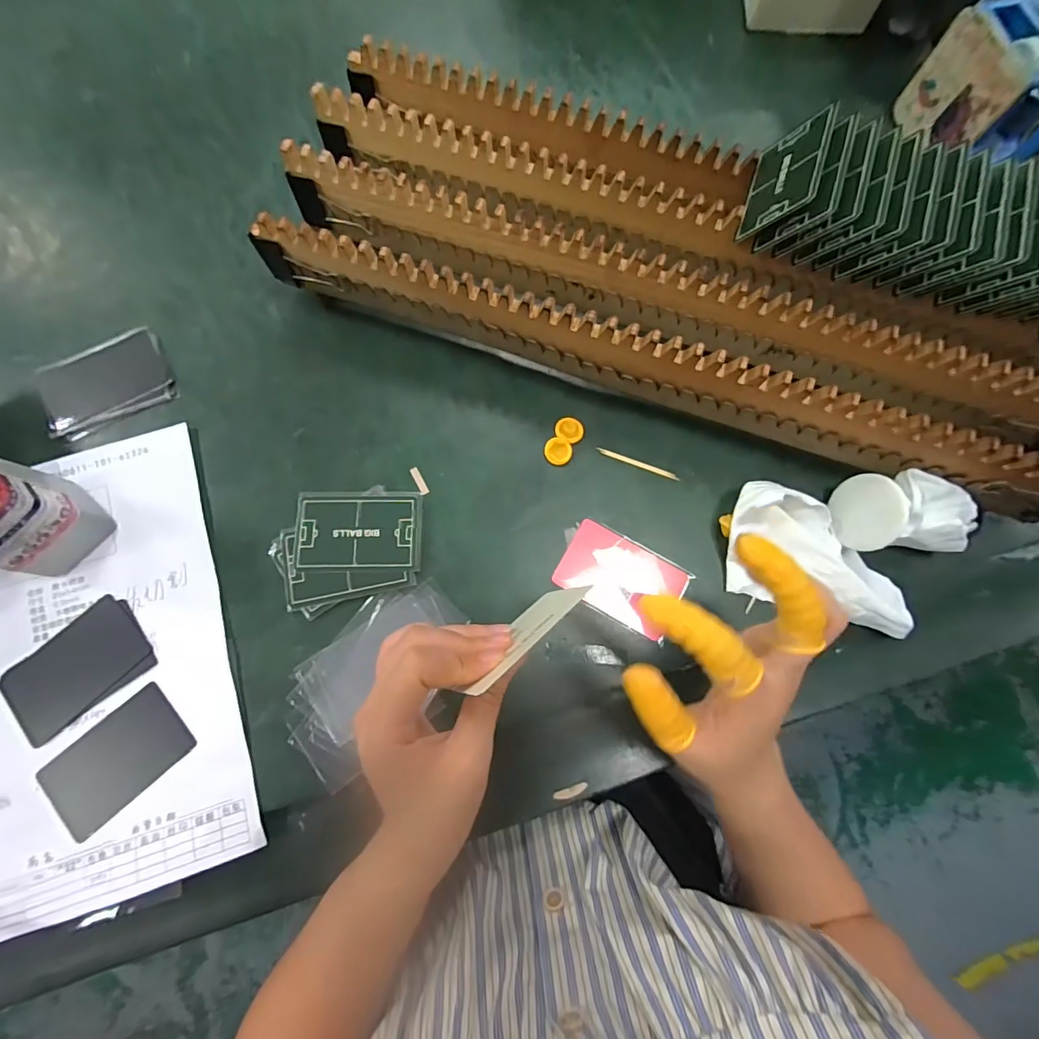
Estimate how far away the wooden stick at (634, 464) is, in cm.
35.2
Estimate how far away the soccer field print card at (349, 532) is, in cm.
33.3
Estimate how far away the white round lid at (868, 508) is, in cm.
32.2
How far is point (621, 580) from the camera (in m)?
0.328
